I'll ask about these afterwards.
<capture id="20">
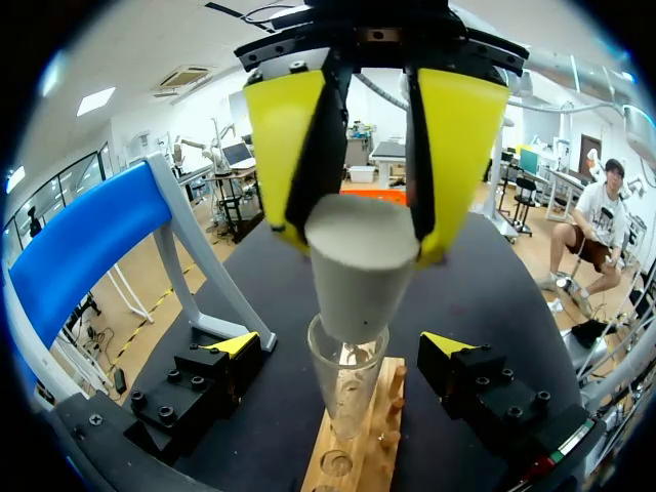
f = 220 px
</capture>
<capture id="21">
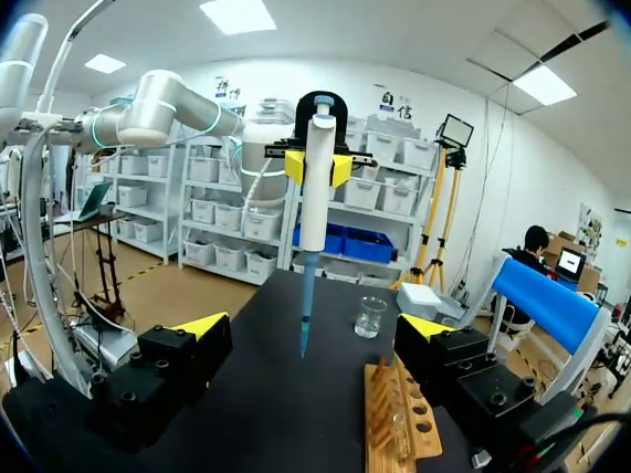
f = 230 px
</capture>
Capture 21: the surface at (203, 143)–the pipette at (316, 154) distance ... 2.25 m
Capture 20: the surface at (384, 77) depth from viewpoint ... 3.49 m
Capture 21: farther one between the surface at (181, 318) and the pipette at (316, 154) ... The surface at (181, 318)
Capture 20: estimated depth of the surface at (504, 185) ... 2.08 m
